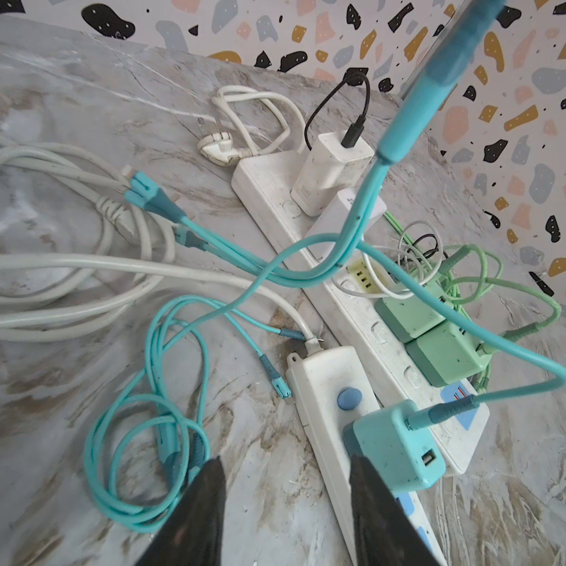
1. Could you tell me the side and height adjustment to line the gripper up with the white power strip at [265, 175]?
1. left: 0.9 inches, up: 1.9 inches
2. left: 0.9 inches, down: 1.9 inches
3. right: 0.9 inches, down: 1.9 inches
4. right: 0.9 inches, up: 1.9 inches
1.
2. Exercise: find the lateral displacement from the fingertips to the teal plug at [400, 449].
1. left: 2.4 inches
2. right: 2.4 inches
2.
3. Tell me the along-axis distance from the gripper's tips to the teal plug at [400, 449].
1. 2.2 inches
2. 1.4 inches
1.
4. Still short of the white power strip at [265, 175] after the jaws advance 20 inches straight ahead?
1. No
2. Yes
1.
